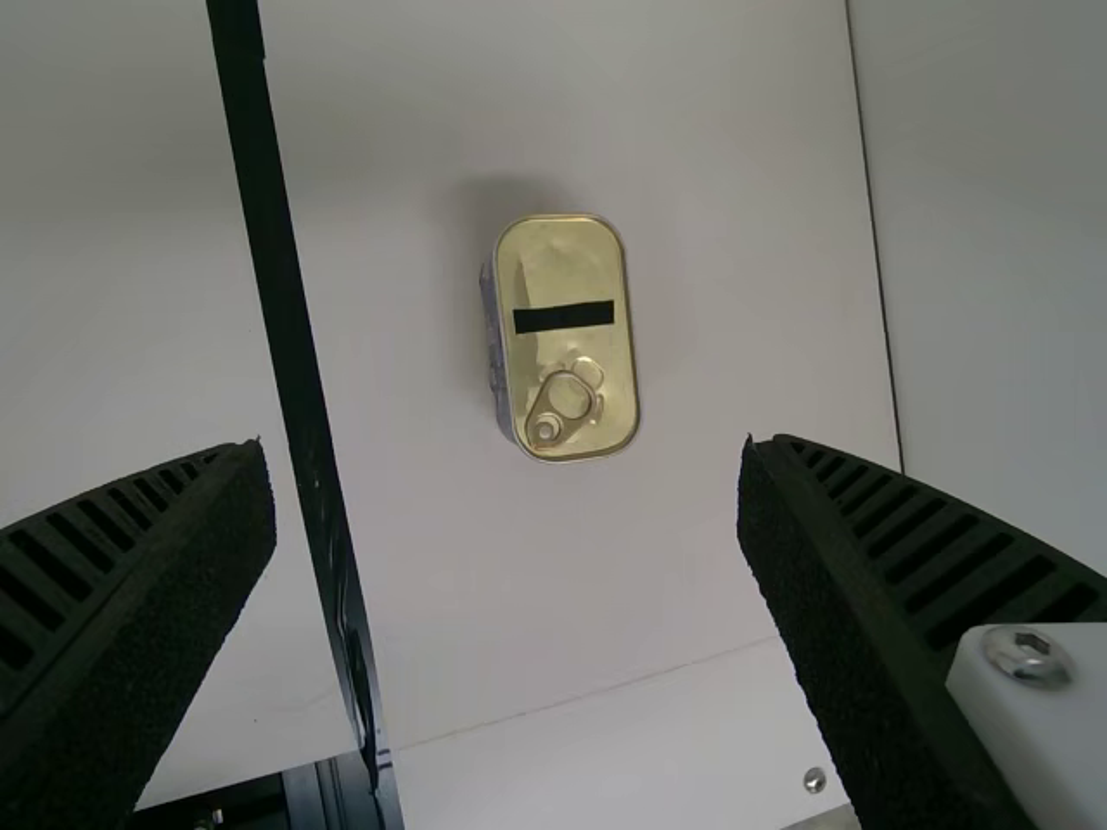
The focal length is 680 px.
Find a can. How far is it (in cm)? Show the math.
Location: (563, 381)
Opposite edges: (547, 216), (571, 459)
Span in pixels = √((571 − 547)² + (459 − 216)²) = 244 px
True span ≈ 9.9 cm
Distance from the camera = focal length × true span ÷ span in pixels = 680 × 9.9 ÷ 244 = 27.6 cm
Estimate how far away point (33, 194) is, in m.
0.265
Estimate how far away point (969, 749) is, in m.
0.057
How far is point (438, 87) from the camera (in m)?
0.308
